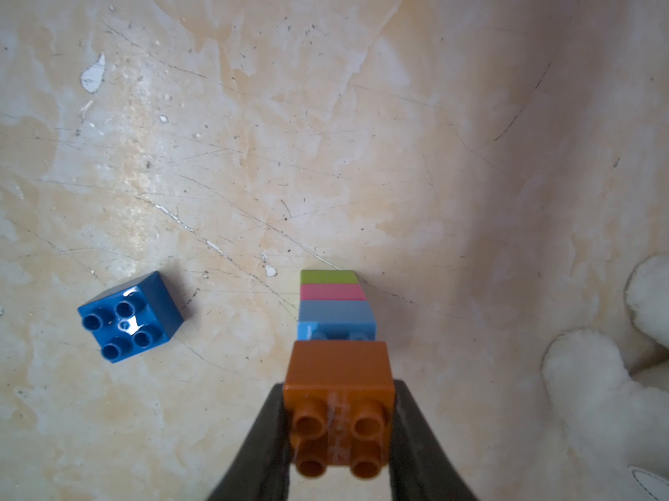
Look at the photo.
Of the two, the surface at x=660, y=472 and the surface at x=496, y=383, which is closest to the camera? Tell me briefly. Going with the surface at x=660, y=472.
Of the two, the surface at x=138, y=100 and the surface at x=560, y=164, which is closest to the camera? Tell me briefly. Going with the surface at x=138, y=100.
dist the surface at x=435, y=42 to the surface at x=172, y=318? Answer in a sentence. I get 19.5 cm.
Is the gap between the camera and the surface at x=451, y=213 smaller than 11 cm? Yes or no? no
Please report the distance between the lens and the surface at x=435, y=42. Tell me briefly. Around 14.4 cm.
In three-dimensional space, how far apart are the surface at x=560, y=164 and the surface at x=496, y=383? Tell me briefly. 14.3 cm
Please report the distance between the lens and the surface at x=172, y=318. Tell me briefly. 15.4 cm.
